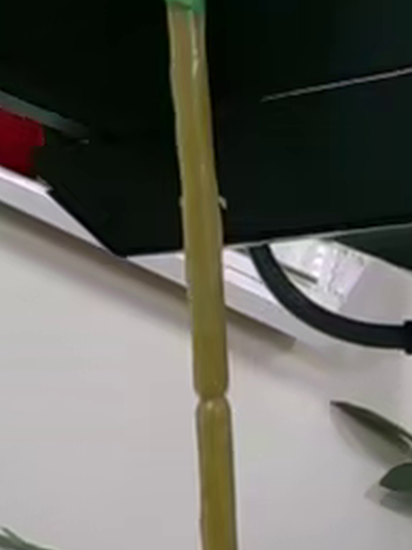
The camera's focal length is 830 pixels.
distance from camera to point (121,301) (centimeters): 61.6
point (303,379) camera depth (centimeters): 61.8
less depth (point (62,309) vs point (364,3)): point (364,3)
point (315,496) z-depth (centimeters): 52.0
